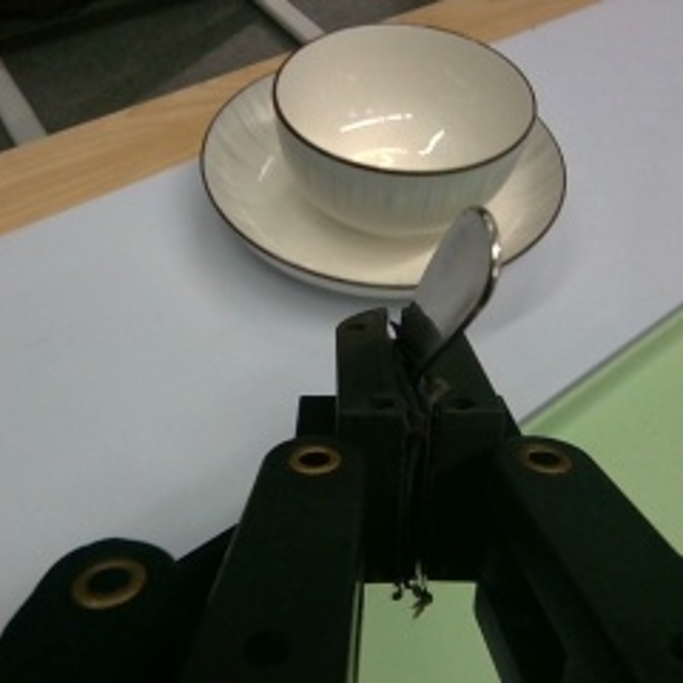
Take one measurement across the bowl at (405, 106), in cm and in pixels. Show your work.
Actual span ≈ 10.9 cm
Opposite edges: (280, 130), (527, 130)
Span in the image = 527 − 280 = 247 px
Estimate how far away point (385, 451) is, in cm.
8.2
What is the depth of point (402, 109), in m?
0.316
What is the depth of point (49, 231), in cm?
31.6
